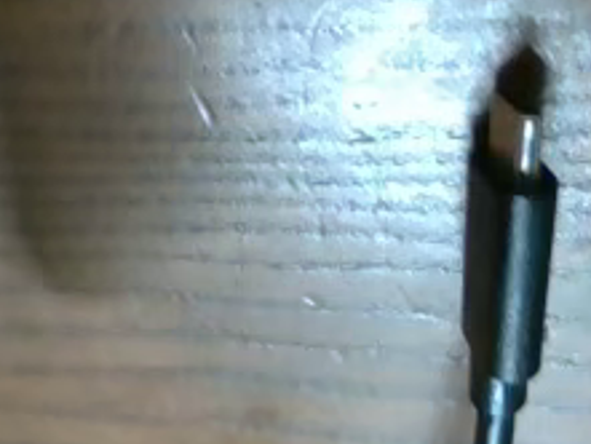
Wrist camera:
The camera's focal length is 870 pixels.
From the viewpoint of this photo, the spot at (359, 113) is 3 inches away.
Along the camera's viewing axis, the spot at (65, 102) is 4 inches out.
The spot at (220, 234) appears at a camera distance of 4 inches.
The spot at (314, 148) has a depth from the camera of 4 inches.
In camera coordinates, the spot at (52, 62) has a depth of 4 inches.
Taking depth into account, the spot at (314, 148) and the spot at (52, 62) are 1 inch apart.
